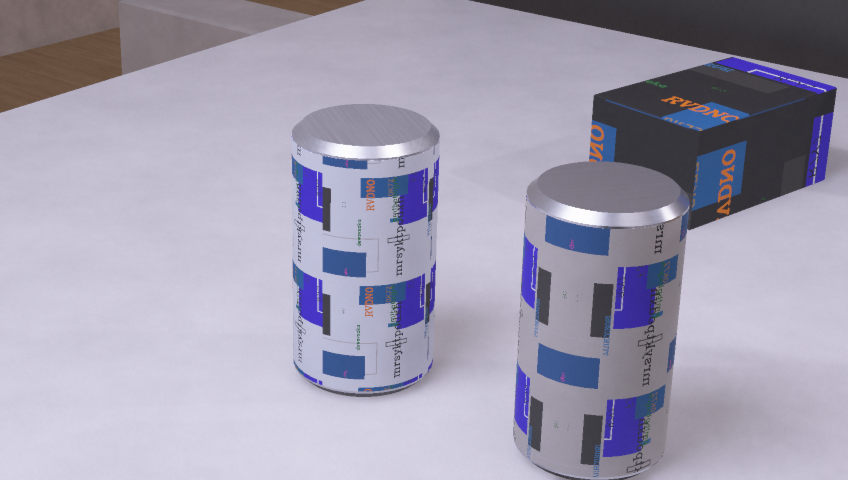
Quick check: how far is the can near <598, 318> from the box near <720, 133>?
311 millimeters
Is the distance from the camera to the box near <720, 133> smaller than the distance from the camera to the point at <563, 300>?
no
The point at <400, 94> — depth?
1136 millimeters
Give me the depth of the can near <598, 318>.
626 millimeters
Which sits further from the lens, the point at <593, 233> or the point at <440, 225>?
the point at <440, 225>
